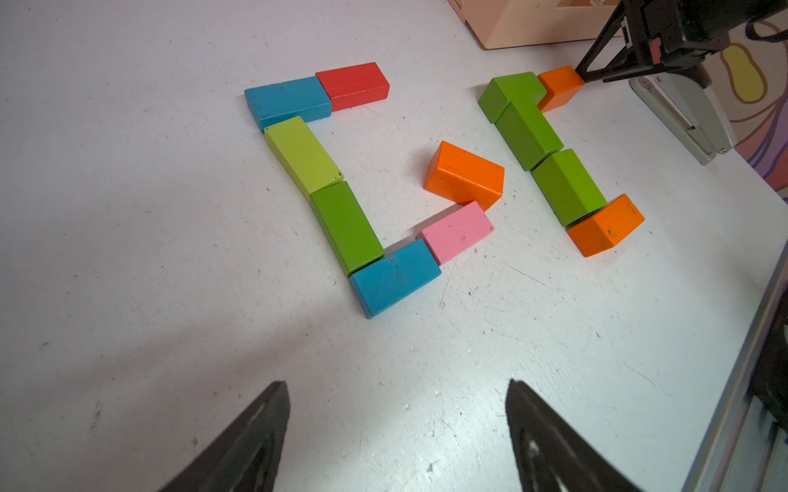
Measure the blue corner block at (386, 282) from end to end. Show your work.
Real size ~ 6.0 cm
Opposite edges: (358, 298), (433, 256)
Size in the image = sqrt((433 - 358)**2 + (298 - 256)**2) = 86 px
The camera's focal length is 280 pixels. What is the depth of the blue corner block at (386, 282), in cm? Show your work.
Depth = focal length * real size / size in the image = 280 * 6.0 / 86 = 19.5 cm
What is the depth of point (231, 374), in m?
0.157
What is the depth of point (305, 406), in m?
0.161
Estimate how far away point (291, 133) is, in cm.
20.8
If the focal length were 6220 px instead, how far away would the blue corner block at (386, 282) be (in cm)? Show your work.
Depth = focal length * real size / size in the image = 6220 * 6.0 / 86 = 434.0 cm
